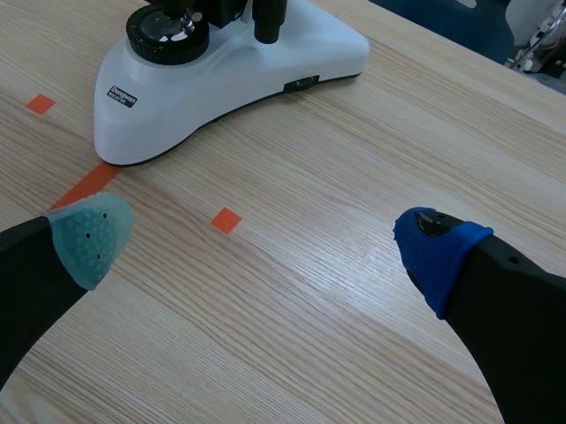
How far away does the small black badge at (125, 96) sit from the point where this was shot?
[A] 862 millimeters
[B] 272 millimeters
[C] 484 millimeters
[B] 272 millimeters
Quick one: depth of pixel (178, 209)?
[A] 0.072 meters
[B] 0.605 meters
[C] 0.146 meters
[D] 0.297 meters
[D] 0.297 meters
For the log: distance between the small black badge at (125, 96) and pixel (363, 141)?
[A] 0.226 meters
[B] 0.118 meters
[A] 0.226 meters
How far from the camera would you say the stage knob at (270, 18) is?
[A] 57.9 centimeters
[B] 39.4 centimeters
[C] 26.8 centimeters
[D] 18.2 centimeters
[C] 26.8 centimeters
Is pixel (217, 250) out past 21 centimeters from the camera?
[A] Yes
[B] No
[A] Yes
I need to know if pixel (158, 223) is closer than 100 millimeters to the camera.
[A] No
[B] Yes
[A] No
